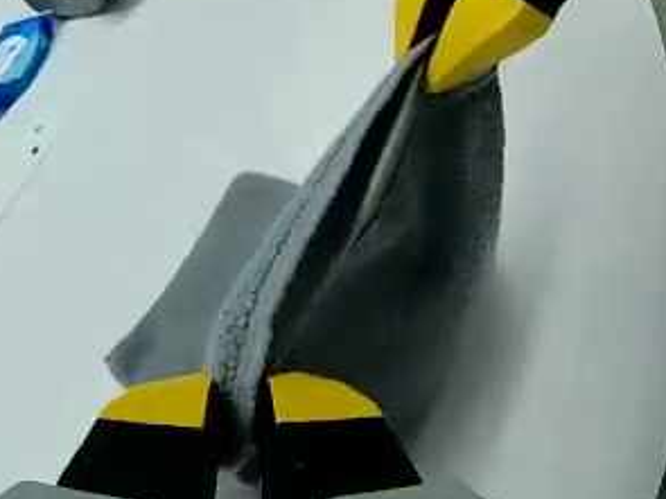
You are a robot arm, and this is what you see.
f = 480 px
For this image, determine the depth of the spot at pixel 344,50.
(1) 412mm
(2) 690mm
(1) 412mm
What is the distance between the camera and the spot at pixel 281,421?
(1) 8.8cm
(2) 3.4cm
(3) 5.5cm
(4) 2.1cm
(1) 8.8cm
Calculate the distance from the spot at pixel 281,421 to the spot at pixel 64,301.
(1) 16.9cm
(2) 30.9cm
(2) 30.9cm
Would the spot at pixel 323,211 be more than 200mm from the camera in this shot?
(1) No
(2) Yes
(1) No
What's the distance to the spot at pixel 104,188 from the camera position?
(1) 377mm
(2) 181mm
(1) 377mm
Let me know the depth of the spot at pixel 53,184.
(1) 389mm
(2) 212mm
(1) 389mm
